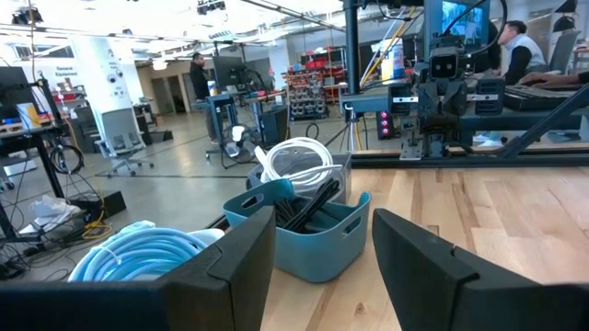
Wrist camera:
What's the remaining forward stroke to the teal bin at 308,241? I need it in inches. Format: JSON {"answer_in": 7.5}
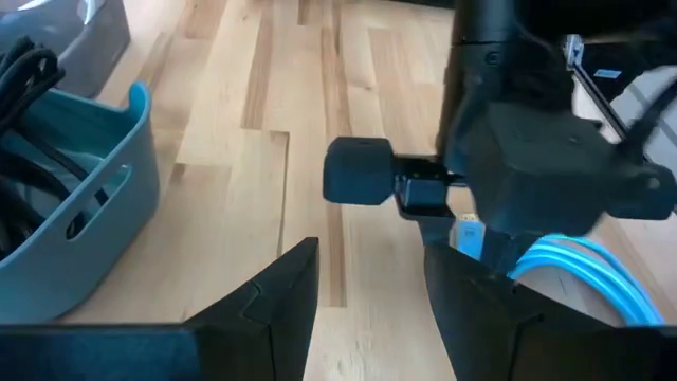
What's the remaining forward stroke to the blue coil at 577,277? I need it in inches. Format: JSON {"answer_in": 5.4}
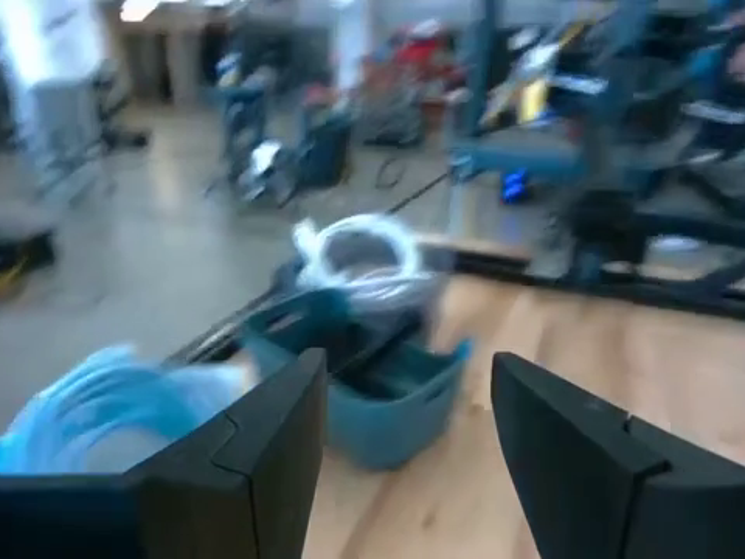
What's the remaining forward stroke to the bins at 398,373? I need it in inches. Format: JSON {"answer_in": 12.1}
